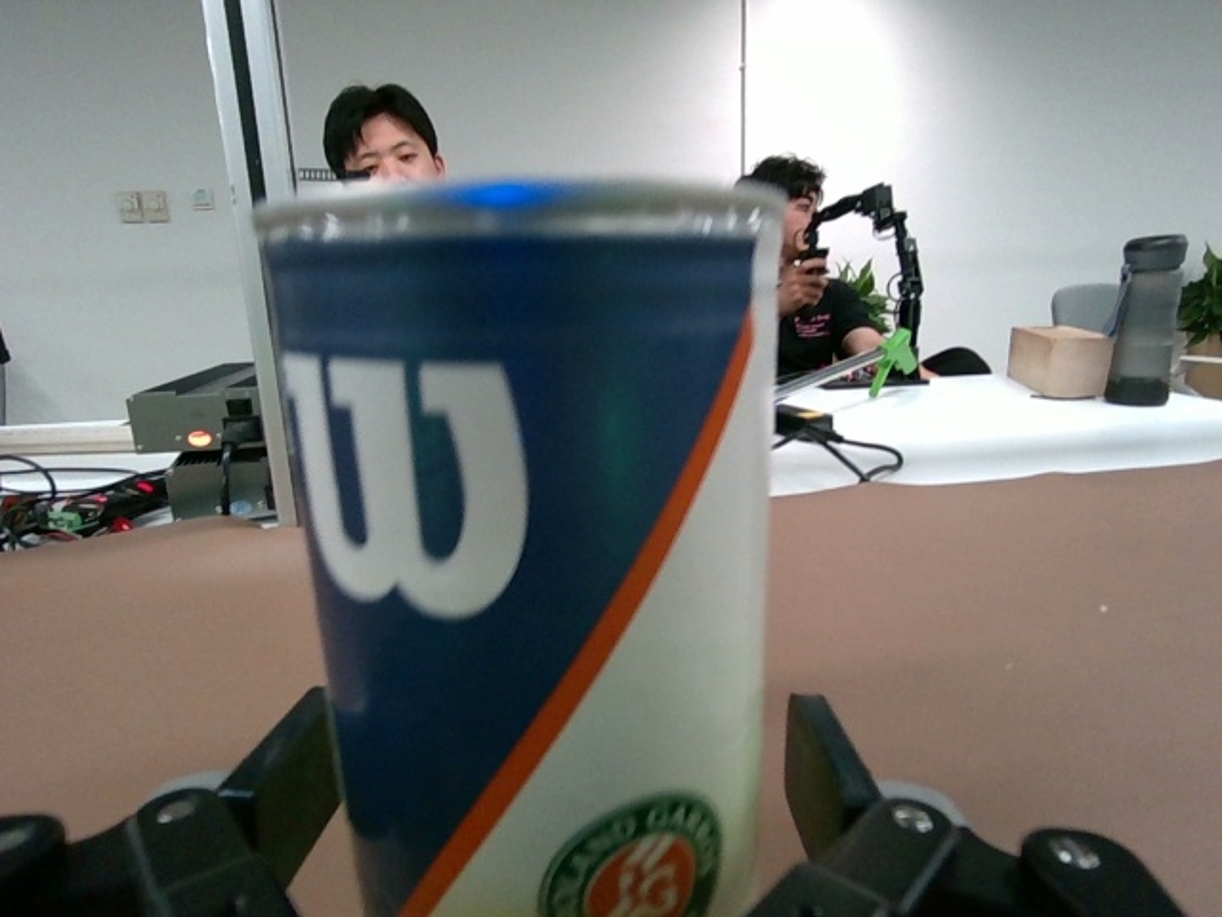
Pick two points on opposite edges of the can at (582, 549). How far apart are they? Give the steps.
Real size ~ 6.3 cm
Edge pixels: (310, 549), (764, 549)
Size in the image = 764 - 310 = 454 px
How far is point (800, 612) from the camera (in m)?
0.442
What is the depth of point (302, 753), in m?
0.128
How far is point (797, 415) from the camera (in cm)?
91.9
